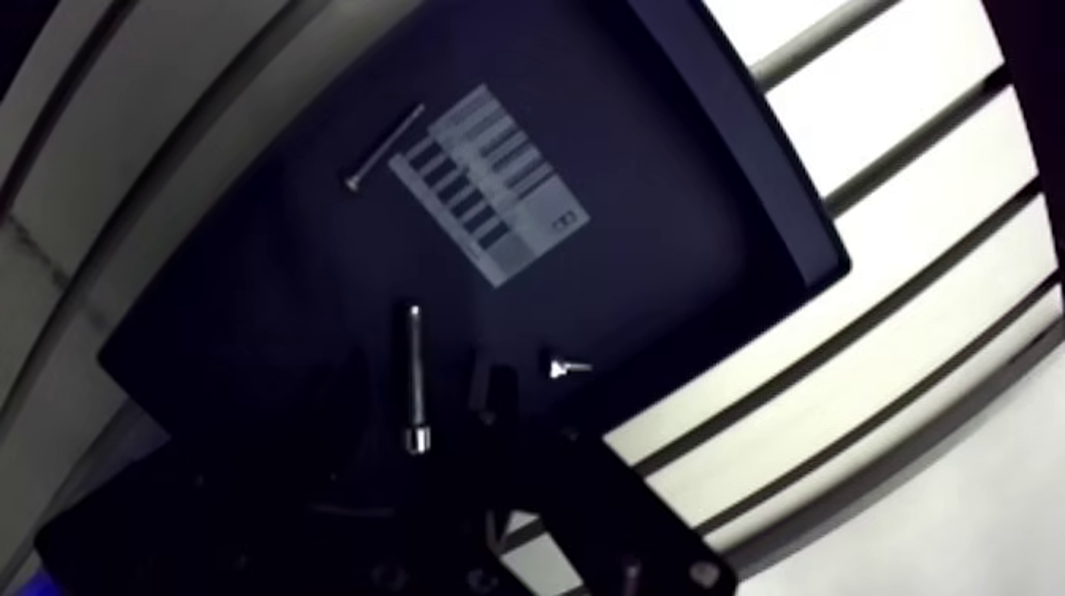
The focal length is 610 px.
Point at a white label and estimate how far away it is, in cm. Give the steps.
Position in the image: (474, 170)
Edge pixels: (434, 122), (543, 252)
Span in the image = sqrt((543 - 434)**2 + (252 - 122)**2) = 170 px
Physical span ~ 4.9 cm
Depth = focal length * physical span / span in the image = 610 * 4.9 / 170 = 17.6 cm
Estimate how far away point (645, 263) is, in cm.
18.1
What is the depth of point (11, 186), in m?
0.17
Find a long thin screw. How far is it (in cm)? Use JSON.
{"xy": [352, 181], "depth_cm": 16.2}
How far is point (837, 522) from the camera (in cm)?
23.3
